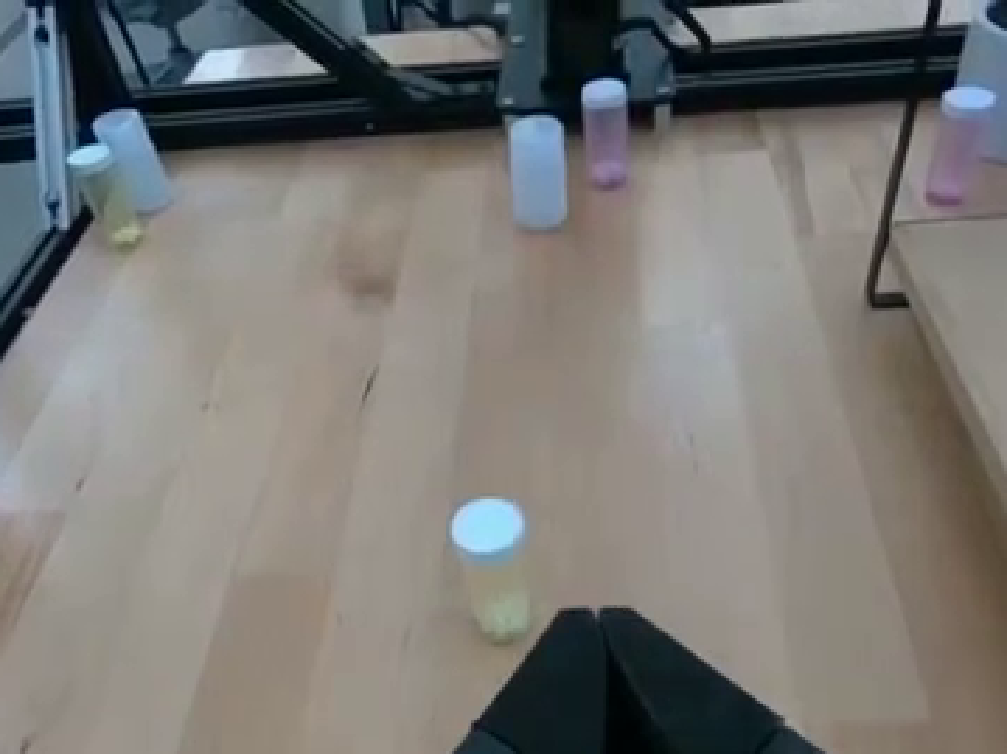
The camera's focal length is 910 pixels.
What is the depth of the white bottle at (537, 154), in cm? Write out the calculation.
Real size ≈ 6.7 cm
Edge pixels: (536, 115), (541, 227)
Size in pixels = sqrt((541 - 536)^2 + (227 - 115)^2) = 112 px
Depth = focal length * real size / size in pixels = 910 * 6.7 / 112 = 54.4 cm
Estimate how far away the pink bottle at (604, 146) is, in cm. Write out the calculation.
Real size ≈ 6.7 cm
Edge pixels: (604, 79), (604, 186)
Size in pixels = 186 - 79 = 107 px
Depth = focal length * real size / size in pixels = 910 * 6.7 / 107 = 57.0 cm
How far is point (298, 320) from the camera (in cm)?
53.7
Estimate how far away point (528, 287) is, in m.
0.536
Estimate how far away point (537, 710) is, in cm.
7.7
